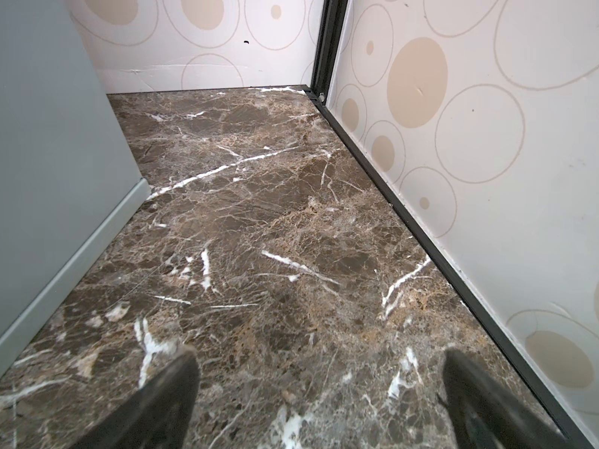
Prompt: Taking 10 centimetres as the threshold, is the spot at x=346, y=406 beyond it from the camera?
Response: yes

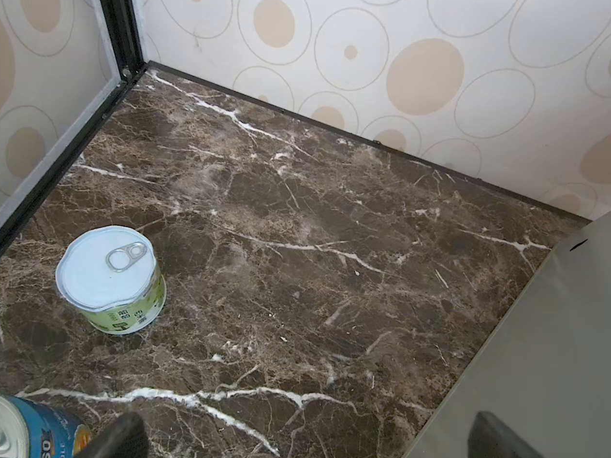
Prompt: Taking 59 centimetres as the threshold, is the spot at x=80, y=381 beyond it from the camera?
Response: no

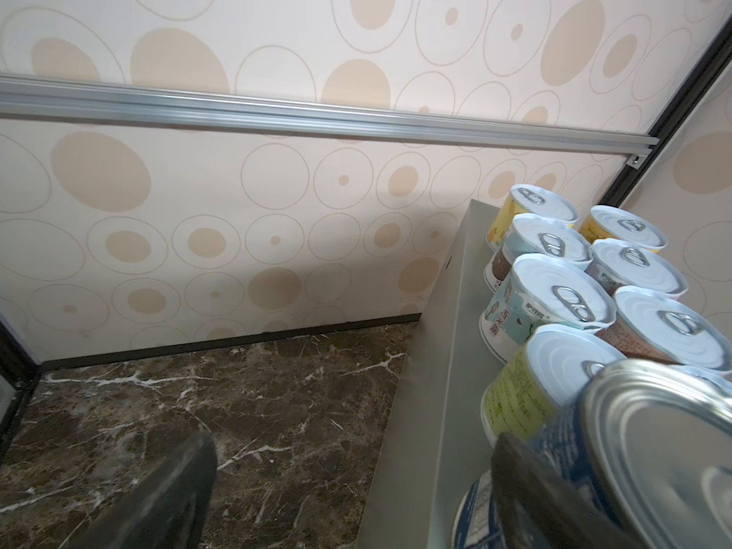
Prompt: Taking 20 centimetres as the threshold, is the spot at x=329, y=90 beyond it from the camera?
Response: yes

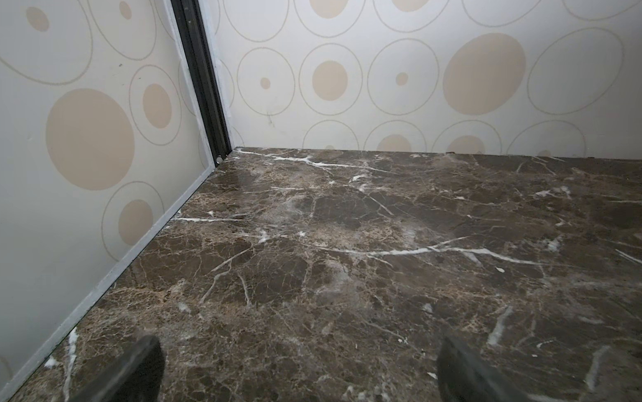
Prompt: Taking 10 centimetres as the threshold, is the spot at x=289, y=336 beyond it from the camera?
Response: yes

